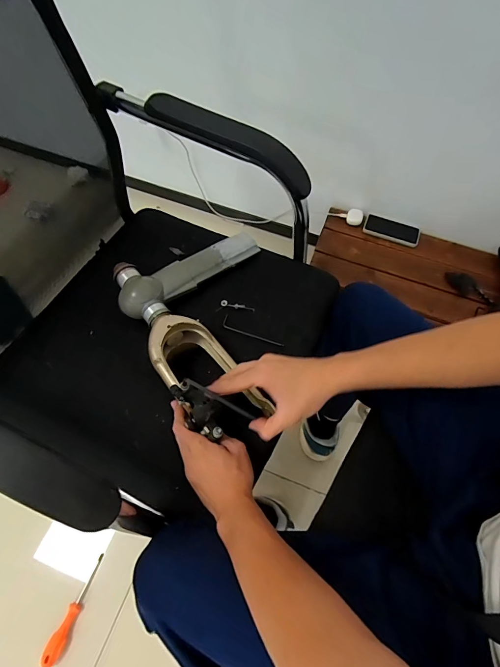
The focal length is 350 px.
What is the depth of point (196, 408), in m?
0.44
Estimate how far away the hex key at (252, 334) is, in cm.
58.5
